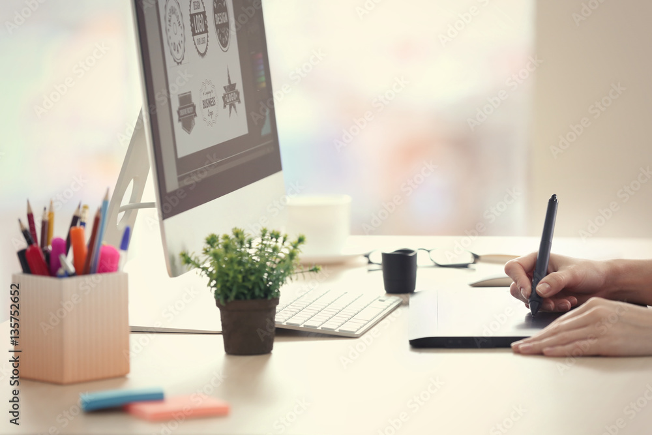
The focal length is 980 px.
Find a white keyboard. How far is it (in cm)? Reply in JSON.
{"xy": [334, 312], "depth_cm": 122.7}
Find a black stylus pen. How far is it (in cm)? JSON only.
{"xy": [543, 254], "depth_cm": 124.8}
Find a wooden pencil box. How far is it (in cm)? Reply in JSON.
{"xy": [72, 327], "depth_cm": 99.9}
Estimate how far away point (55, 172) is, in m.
1.816
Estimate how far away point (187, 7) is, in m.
1.246
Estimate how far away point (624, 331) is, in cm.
107.6
